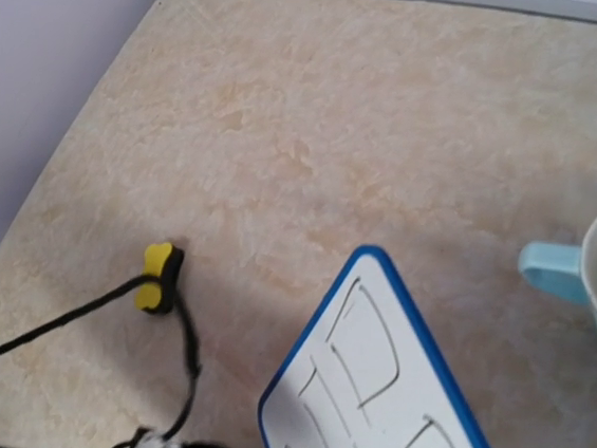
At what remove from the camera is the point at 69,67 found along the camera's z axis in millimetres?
806

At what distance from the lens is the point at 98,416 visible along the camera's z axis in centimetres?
52.2

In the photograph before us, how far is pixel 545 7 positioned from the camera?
0.460 m

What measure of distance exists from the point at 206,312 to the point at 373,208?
7.33 inches

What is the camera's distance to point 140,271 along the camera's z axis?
1.895ft

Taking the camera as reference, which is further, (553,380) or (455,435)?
(553,380)

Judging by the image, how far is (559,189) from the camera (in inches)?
15.14

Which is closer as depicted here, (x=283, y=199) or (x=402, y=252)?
(x=402, y=252)

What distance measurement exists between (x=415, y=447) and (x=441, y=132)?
11.51 inches

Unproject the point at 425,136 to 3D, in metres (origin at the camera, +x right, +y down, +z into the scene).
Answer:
(0.111, -0.077, 0.464)

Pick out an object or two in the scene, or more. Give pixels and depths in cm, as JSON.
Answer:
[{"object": "small yellow sponge eraser", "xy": [159, 256], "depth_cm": 54.1}]

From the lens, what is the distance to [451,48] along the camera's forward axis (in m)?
0.489

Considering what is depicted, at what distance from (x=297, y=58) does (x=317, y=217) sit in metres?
0.207

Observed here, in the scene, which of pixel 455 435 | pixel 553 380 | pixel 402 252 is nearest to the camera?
pixel 455 435

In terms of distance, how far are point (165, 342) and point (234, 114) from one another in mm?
263

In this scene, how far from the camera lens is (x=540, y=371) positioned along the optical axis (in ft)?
1.120

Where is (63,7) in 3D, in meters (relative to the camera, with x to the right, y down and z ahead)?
(-0.366, -0.337, 0.767)

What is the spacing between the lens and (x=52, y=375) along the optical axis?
0.585m
